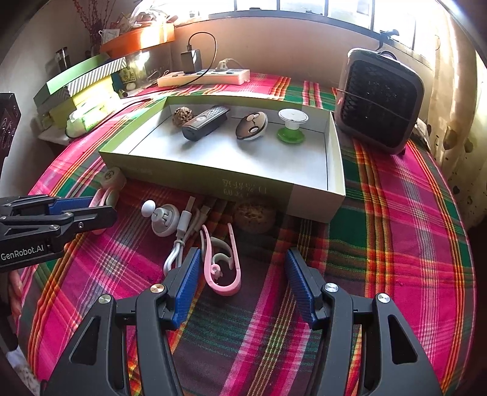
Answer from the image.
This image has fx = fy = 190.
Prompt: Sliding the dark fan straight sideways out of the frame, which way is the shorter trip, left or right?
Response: right

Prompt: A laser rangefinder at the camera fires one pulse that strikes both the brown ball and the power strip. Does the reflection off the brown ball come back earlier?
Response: yes

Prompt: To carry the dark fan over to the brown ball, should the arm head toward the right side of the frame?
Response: no

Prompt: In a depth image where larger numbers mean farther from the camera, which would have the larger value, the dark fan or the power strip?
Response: the power strip

